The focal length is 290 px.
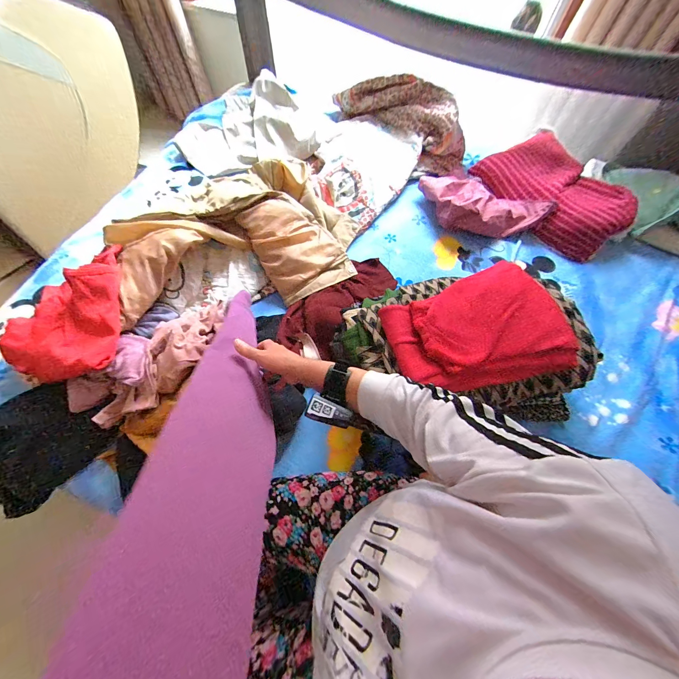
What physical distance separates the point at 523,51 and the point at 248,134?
1.059 metres

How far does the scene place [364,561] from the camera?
0.340 metres

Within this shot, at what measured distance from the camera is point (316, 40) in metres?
1.125

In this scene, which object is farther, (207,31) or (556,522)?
(207,31)

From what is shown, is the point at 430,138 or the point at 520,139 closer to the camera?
the point at 430,138

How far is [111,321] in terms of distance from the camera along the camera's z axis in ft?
2.009

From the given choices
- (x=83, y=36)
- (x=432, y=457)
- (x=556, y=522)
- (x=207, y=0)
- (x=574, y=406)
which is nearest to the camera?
(x=556, y=522)

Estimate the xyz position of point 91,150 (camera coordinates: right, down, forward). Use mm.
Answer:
(-962, -733, 1133)

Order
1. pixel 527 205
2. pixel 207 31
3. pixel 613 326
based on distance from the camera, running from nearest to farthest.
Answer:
pixel 613 326
pixel 527 205
pixel 207 31

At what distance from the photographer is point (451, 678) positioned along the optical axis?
177mm

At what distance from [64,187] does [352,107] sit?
1.111 m

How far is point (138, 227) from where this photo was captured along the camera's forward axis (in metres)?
0.703

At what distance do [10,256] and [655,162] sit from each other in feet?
7.180

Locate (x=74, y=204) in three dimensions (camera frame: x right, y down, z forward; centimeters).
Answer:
(-103.4, -52.5, 113.9)

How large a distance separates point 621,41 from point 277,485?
1585 millimetres

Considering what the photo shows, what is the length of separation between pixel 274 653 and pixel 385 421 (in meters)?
0.425

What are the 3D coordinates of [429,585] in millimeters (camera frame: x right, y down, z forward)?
(70, 191, 227)

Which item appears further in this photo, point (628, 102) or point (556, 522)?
point (628, 102)

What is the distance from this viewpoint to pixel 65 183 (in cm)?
109.6

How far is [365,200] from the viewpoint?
0.886 metres

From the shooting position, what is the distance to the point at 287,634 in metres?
0.481

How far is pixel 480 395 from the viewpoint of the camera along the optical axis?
54.1cm

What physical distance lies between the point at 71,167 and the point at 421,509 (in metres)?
1.580
